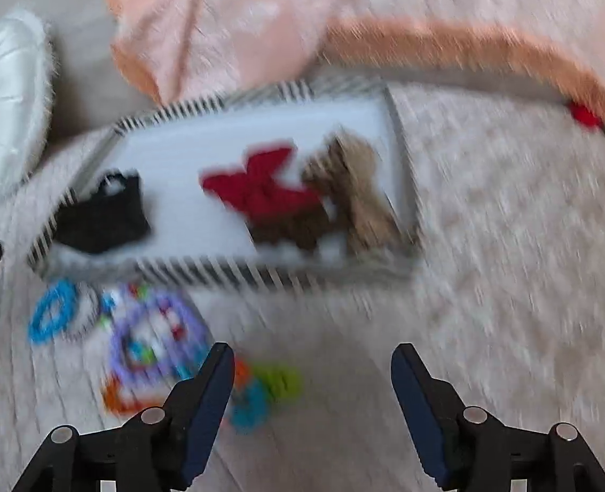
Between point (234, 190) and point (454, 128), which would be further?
point (454, 128)

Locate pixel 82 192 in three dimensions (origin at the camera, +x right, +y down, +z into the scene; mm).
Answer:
(-244, -64, 304)

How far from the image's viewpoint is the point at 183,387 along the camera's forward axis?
0.085 meters

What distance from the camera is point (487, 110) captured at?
1.063 feet

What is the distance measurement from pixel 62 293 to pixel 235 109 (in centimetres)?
26.2

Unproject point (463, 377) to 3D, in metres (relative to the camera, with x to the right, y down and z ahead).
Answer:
(0.091, 0.073, 0.159)

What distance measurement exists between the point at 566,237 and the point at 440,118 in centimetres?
18.6

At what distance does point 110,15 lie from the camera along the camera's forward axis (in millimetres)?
364

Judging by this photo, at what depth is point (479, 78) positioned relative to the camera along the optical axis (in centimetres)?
34.9

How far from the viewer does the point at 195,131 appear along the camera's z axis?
14.19 inches

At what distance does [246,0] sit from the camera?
12.60 inches

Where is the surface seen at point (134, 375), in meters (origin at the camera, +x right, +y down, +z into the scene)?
(-0.106, 0.079, 0.175)

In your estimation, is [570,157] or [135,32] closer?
[570,157]

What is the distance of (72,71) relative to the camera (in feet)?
1.418

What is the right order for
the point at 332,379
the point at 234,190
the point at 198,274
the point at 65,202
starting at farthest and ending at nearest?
the point at 65,202
the point at 234,190
the point at 198,274
the point at 332,379

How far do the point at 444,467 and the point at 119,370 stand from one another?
0.626ft

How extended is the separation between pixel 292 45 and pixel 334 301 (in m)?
0.309

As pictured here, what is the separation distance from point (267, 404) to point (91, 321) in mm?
166

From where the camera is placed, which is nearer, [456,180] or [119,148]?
[456,180]

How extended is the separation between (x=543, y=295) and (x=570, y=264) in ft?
0.142

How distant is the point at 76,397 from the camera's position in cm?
17.9

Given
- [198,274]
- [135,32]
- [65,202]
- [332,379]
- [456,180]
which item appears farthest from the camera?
[135,32]

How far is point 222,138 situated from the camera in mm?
339
